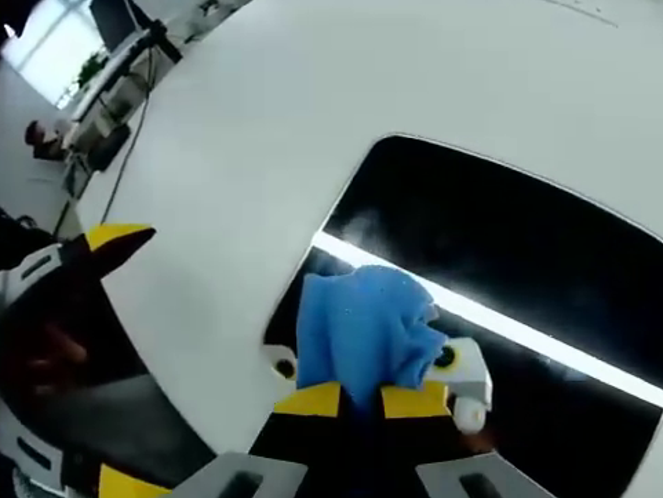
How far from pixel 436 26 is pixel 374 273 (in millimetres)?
276

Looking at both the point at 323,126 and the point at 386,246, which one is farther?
the point at 323,126

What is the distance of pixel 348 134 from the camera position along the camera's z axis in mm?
199

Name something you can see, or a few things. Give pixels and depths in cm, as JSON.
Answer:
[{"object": "blue cleaning cloth", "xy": [364, 329], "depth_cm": 10.8}]

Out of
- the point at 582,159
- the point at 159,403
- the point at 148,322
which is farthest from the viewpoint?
the point at 148,322

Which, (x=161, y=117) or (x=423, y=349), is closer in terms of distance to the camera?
(x=423, y=349)

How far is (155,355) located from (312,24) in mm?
420

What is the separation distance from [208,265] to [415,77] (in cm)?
21.8

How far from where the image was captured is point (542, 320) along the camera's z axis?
109mm

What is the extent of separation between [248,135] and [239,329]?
16.8cm

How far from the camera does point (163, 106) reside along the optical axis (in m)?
0.386

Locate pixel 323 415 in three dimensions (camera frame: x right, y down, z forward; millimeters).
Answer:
(-3, 51, 79)

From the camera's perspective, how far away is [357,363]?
0.340ft

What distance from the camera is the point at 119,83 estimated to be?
4.457 feet

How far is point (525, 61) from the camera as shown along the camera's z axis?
171 mm

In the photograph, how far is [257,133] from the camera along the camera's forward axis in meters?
0.239

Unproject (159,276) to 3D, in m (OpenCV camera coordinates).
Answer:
(-0.151, 0.023, 0.222)

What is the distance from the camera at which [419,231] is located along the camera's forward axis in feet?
0.488
